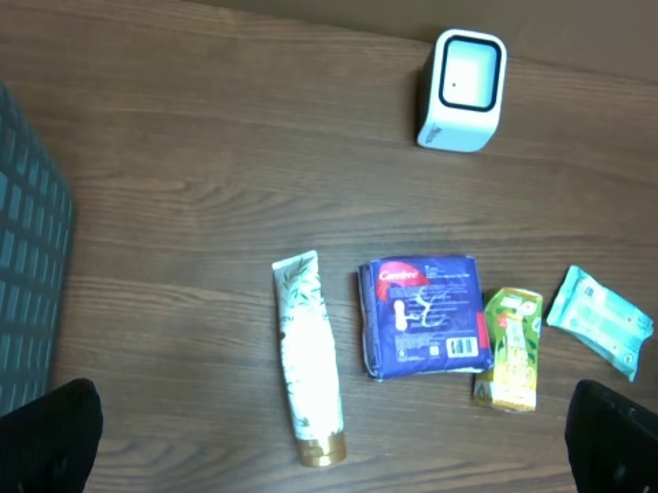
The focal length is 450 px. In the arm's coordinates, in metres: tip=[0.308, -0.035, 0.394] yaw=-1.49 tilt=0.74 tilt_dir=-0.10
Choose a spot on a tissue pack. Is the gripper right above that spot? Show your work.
Tissue pack: pixel (424, 337)
Going straight down, the gripper lands at: (262, 376)
Gap right in the image: about 0.160 m
Gap up in the image: about 0.042 m
Image right, in the arm's axes = (cos(yaw), sin(yaw)) = (cos(-1.49), sin(-1.49)) = (0.081, -0.997)
Image up, in the arm's axes = (-sin(yaw), cos(yaw)) = (0.997, 0.081)
Move = gap right * image right + gap up * image up = 0.160 * (0.081, -0.997) + 0.042 * (0.997, 0.081) = (0.055, -0.156) m
Goal = tip + move = (0.308, -0.035) + (0.055, -0.156) = (0.363, -0.191) m
Distance to move = sqrt(0.055^2 + (-0.156)^2) = 0.165 m
Lined up (within 0.02 m)? 0.165 >= 0.02, so no
